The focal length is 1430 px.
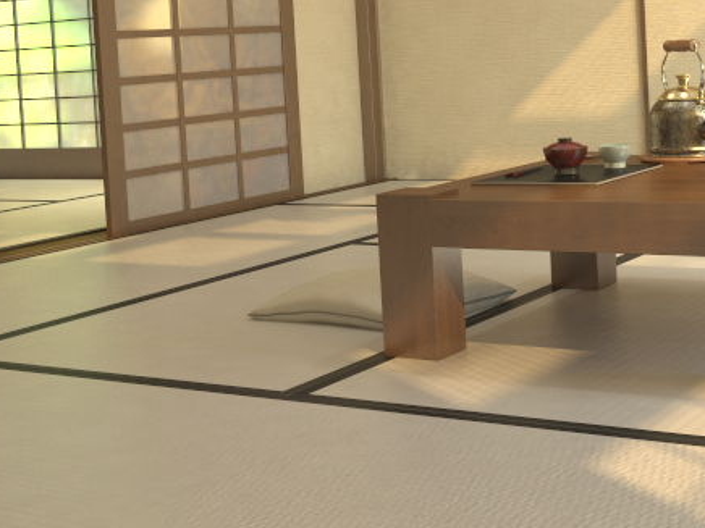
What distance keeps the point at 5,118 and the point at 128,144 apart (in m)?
3.34

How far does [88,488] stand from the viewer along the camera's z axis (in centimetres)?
227

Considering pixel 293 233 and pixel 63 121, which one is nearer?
pixel 293 233

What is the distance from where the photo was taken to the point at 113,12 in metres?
5.36

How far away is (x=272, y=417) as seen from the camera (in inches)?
104

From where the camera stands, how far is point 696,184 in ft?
9.83

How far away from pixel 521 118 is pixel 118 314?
3428 mm

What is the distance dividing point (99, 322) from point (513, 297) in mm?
1062

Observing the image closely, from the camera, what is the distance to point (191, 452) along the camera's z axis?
8.00ft

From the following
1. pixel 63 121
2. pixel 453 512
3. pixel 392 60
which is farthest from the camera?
pixel 63 121

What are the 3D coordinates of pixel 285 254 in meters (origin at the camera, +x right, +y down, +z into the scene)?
(-0.22, -0.03, 4.72)

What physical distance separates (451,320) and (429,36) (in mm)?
4075

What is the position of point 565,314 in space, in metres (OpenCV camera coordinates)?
(0.50, 0.12, 3.48)

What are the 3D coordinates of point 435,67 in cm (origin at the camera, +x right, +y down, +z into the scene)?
(41, -96, 698)

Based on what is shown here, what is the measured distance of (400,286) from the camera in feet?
10.0

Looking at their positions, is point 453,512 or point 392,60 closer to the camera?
point 453,512

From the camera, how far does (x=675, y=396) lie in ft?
8.74

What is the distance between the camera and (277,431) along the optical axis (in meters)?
2.55

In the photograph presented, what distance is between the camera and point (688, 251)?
272cm

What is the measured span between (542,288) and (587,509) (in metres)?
1.81

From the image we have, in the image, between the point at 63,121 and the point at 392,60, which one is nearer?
the point at 392,60

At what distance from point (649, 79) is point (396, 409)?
161 inches

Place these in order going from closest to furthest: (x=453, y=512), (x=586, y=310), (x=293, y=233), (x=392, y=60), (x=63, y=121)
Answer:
(x=453, y=512) → (x=586, y=310) → (x=293, y=233) → (x=392, y=60) → (x=63, y=121)
